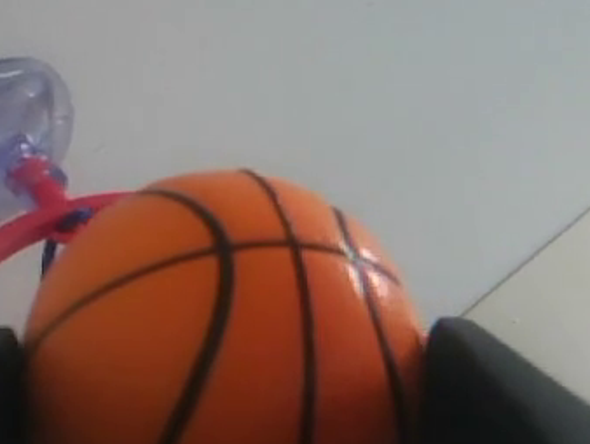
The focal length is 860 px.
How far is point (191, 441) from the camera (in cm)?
10.1
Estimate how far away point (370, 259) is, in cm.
11.6
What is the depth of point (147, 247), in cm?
10.8
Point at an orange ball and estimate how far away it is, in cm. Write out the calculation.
Position in the image: (224, 381)
Edge pixels: (29, 362), (415, 405)
Span in the image = sqrt((415 - 29)^2 + (405 - 362)^2) = 388 px
Real span ≈ 5.0 cm
Depth = focal length * real span / span in the image = 860 * 5.0 / 388 = 11.1 cm
